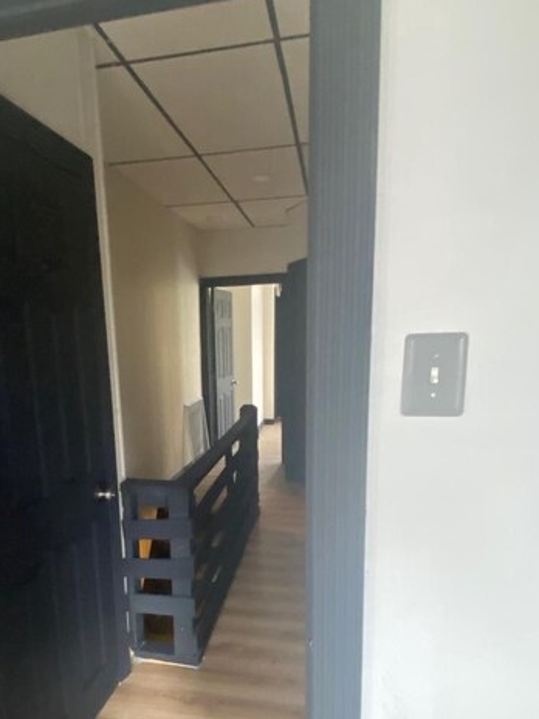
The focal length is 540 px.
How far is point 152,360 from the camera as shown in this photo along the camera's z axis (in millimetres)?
3709

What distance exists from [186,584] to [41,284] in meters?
1.41

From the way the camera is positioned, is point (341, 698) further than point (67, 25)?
No

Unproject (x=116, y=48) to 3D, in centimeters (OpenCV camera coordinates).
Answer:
(-55, -106, 209)

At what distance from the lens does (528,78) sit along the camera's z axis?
3.05 ft

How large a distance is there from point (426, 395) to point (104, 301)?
1641 mm

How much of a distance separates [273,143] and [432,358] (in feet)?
8.18

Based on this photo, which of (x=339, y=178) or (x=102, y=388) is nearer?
(x=339, y=178)

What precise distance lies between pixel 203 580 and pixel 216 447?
34.0 inches

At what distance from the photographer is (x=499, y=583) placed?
94 cm

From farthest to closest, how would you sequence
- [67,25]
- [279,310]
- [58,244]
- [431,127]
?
[279,310], [58,244], [67,25], [431,127]

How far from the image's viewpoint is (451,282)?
37.1 inches

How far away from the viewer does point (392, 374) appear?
3.13 feet

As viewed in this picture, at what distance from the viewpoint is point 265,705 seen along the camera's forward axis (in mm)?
2070

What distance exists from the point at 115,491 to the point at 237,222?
11.4ft

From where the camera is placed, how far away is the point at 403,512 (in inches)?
37.5

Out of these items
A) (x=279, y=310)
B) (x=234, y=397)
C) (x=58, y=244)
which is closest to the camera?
(x=58, y=244)

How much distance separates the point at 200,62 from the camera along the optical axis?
2.23 metres

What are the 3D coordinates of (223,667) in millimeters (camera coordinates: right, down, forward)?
(-212, 1452, 2332)

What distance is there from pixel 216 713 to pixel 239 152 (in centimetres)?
285

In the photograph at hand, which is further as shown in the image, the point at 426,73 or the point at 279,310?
the point at 279,310

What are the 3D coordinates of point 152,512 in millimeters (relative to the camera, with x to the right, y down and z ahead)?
(-558, 732, 2442)

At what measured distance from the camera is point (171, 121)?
2760 millimetres
